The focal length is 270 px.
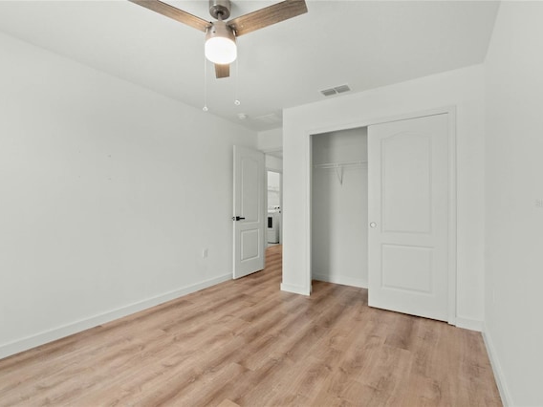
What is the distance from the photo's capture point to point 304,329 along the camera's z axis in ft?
8.82

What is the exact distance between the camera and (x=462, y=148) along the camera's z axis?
2763mm

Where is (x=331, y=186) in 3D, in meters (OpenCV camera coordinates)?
(0.93, -0.26, 4.29)

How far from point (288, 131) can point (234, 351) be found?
112 inches

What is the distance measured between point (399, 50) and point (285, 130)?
1.77 metres

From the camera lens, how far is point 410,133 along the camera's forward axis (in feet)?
10.0

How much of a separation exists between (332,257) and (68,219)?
11.3 feet

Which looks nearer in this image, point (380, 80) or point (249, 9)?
point (249, 9)

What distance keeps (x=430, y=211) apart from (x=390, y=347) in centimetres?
146

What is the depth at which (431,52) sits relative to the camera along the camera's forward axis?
2.49 metres

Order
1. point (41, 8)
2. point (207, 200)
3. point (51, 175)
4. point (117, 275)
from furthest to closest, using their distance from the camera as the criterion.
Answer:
point (207, 200)
point (117, 275)
point (51, 175)
point (41, 8)

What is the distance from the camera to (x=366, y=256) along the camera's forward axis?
13.0 ft

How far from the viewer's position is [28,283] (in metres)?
2.27

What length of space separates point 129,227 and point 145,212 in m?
0.26

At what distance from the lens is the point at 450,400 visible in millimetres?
1725

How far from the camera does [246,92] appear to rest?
3.33 metres

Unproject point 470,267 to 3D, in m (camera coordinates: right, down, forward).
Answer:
(1.96, 0.63, 2.73)

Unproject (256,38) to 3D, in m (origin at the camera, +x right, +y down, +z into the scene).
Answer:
(-0.13, -1.38, 2.26)

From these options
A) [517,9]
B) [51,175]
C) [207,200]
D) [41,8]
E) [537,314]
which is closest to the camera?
[537,314]

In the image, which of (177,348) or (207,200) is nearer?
(177,348)

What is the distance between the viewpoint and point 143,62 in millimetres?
2626

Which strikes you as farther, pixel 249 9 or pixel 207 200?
pixel 207 200

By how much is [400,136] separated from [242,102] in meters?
2.02
